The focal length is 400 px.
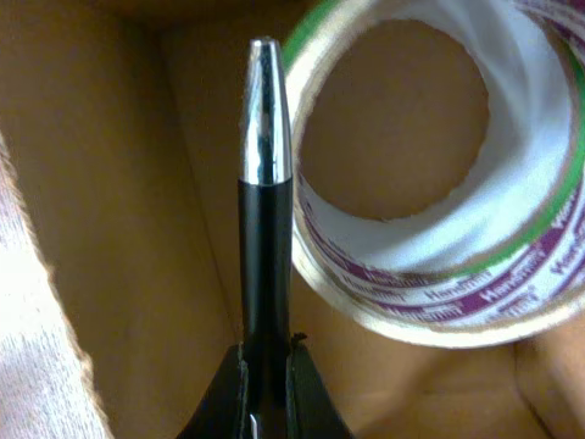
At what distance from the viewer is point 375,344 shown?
0.191 meters

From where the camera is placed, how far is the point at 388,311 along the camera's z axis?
0.373 ft

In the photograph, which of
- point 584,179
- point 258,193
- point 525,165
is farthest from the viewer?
point 525,165

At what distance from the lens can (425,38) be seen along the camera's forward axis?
0.484ft

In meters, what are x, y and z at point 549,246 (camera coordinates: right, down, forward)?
(0.071, 0.008, 0.112)

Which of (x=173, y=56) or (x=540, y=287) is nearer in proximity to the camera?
(x=540, y=287)

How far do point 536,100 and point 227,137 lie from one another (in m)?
0.109

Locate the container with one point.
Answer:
(116, 255)

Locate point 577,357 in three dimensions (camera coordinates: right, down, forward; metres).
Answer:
(0.131, 0.064, 0.189)

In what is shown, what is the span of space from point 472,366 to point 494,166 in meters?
0.100

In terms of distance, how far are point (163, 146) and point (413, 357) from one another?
149mm

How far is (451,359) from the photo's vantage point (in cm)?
19.2

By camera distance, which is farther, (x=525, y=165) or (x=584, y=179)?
(x=525, y=165)

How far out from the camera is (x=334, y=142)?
0.526 feet

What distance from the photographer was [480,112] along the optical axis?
15.5cm

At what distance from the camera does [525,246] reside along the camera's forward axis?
0.384ft

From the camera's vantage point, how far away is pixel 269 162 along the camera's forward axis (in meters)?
0.069

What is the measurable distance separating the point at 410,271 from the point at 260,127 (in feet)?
0.277
